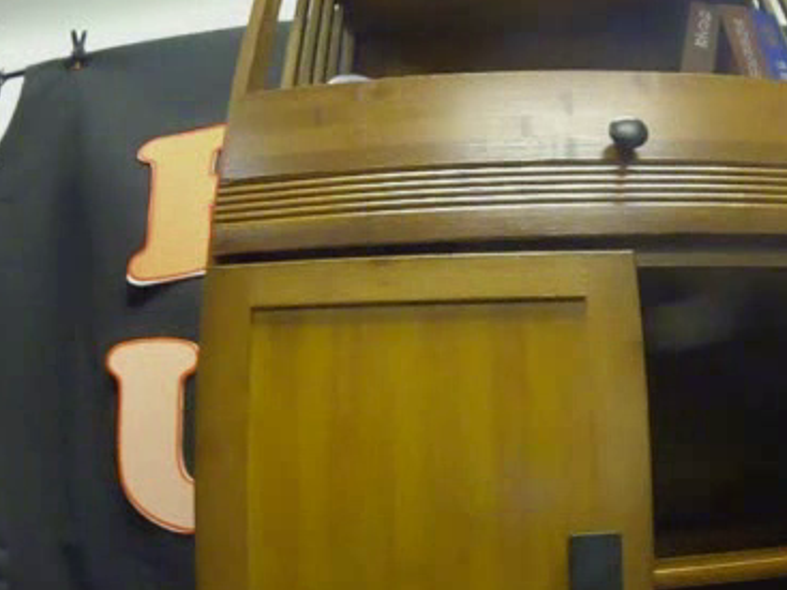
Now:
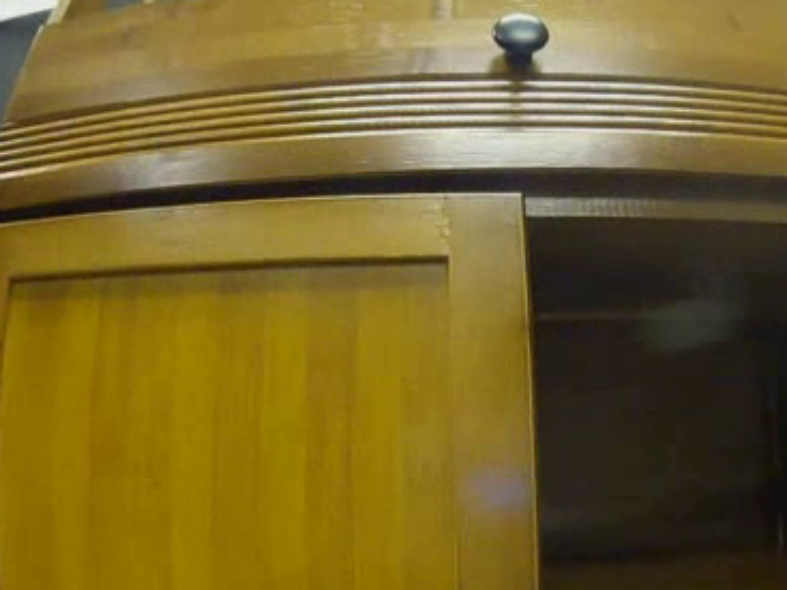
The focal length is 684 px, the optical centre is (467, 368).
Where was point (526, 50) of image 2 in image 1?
[631, 143]
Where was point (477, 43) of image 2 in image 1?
[594, 135]
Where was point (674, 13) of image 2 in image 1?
[736, 107]
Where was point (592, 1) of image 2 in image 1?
[676, 97]
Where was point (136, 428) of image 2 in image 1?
[366, 417]
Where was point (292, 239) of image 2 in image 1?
[478, 283]
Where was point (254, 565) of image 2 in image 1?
[456, 512]
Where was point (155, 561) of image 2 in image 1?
[381, 513]
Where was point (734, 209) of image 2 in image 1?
[779, 258]
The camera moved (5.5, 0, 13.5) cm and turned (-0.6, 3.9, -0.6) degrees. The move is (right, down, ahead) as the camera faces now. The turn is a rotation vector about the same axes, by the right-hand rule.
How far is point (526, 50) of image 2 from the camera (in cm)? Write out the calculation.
In image 1: (631, 143)
Lens distortion: too large to triangulate
Estimated depth: about 29.5 cm
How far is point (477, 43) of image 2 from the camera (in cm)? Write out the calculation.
In image 1: (594, 135)
Lens distortion: too large to triangulate
Estimated depth: about 31.2 cm
